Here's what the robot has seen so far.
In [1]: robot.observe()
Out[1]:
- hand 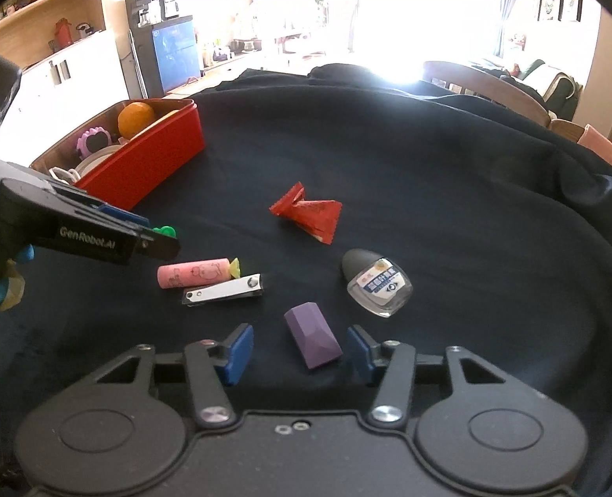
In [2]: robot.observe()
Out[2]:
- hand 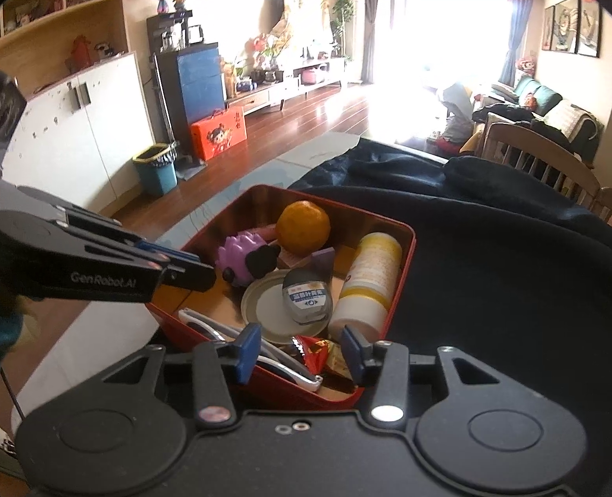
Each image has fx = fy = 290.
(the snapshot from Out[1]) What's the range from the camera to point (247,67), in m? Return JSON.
{"answer_m": 2.577}
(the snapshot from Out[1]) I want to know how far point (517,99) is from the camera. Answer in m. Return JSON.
{"answer_m": 0.634}
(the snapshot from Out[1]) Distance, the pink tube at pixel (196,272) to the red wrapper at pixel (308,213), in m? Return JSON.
{"answer_m": 0.095}
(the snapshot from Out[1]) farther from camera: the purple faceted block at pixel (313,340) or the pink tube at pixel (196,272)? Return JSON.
{"answer": "pink tube"}
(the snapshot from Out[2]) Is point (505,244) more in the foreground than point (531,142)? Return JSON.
{"answer": true}
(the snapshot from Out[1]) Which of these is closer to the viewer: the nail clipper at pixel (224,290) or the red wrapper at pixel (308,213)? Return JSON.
{"answer": "nail clipper"}
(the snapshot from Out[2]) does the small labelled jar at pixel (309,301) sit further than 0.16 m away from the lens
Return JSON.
{"answer": true}
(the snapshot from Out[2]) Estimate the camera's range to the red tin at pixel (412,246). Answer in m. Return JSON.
{"answer_m": 0.250}
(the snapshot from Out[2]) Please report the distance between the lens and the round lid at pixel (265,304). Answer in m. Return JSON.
{"answer_m": 0.246}
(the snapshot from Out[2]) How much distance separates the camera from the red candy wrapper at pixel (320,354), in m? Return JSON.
{"answer_m": 0.199}
